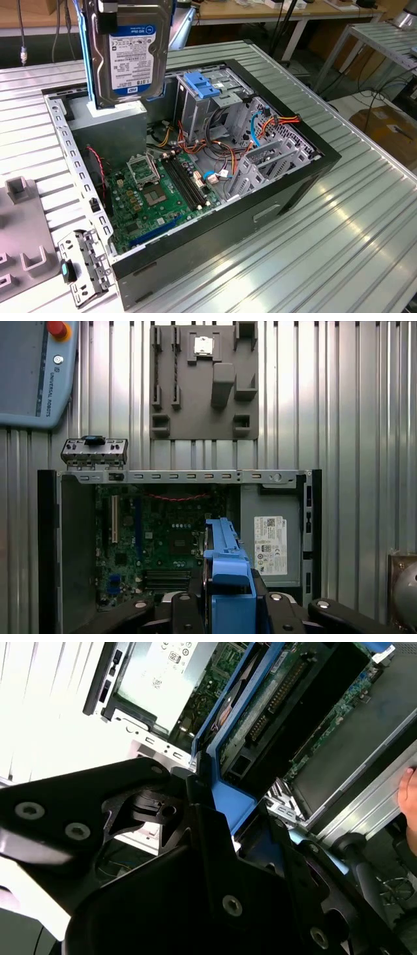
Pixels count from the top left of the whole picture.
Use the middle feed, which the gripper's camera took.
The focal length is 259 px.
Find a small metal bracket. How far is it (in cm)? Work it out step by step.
Pixel: (94, 449)
Edges: (60, 452), (126, 452)
Size in pixels = 126 - 60 = 66 px
Physical size ≈ 9.3 cm
Depth = focal length · physical size / size in pixels = 259 · 9.3 / 66 = 36.5 cm
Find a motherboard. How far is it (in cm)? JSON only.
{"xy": [162, 543], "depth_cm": 47.8}
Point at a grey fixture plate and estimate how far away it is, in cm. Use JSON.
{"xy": [205, 383], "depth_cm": 48.9}
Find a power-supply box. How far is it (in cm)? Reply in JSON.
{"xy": [271, 540], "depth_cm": 33.9}
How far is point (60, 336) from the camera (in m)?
0.451
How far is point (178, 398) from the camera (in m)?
0.466
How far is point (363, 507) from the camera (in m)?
0.501
